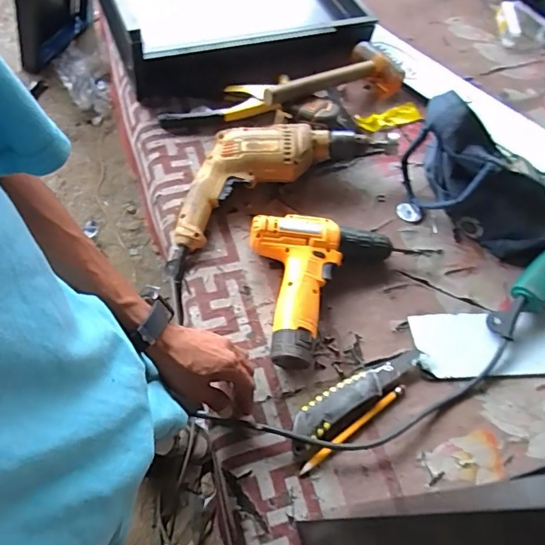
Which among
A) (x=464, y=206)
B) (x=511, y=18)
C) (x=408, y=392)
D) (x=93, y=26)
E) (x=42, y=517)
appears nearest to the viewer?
(x=42, y=517)

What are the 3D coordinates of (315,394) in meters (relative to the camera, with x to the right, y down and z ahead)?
(0.049, 0.141, 0.580)

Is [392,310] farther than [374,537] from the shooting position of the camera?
Yes

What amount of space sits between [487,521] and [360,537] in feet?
0.40

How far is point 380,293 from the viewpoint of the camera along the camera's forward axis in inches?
25.58

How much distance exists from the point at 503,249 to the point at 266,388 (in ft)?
1.29

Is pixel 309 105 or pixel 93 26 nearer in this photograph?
pixel 309 105

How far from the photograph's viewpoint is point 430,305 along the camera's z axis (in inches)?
25.69

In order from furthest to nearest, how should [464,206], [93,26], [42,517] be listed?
[93,26], [464,206], [42,517]

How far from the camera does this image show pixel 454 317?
2.124 ft

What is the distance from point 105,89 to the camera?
1.71m

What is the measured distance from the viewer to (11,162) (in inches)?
11.63

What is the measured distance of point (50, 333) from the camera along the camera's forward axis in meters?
0.28

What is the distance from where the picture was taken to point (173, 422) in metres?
0.45

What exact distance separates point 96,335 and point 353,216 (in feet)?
1.50

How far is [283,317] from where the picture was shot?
0.57m

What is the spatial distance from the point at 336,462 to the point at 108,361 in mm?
307

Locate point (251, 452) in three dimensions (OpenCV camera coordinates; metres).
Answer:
(-0.025, 0.194, 0.539)

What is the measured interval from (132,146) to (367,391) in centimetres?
53.6

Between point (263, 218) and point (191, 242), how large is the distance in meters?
0.10

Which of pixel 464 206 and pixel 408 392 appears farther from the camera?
pixel 464 206

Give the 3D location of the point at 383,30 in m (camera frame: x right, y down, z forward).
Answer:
(0.217, -0.473, 0.883)

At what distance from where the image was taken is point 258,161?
0.66 meters
